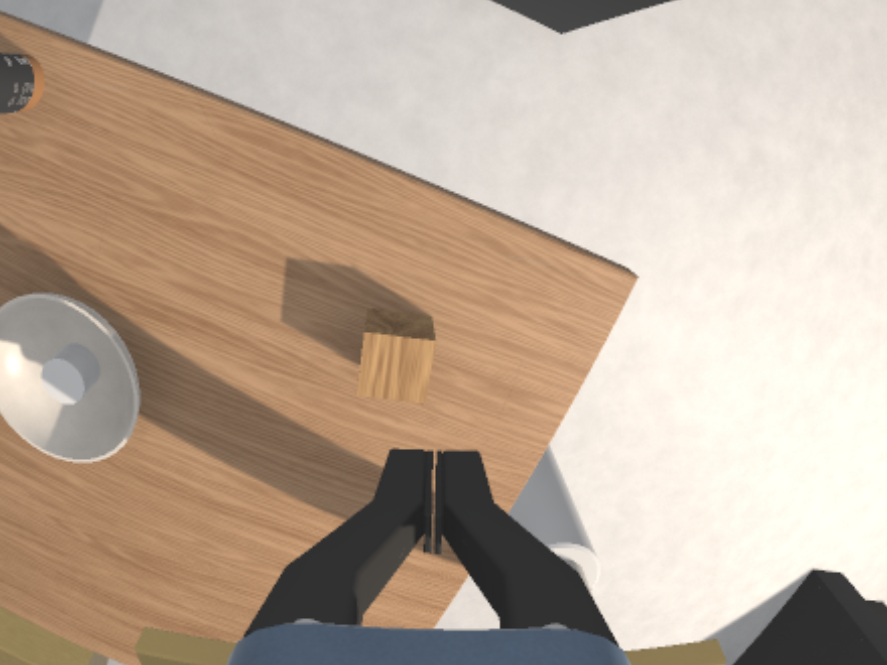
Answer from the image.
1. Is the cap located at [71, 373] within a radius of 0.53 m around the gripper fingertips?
Yes
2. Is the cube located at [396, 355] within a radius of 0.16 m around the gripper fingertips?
No
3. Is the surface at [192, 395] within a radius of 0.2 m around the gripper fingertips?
No
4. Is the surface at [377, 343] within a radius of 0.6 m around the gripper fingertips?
Yes
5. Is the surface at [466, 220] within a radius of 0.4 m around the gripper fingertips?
Yes
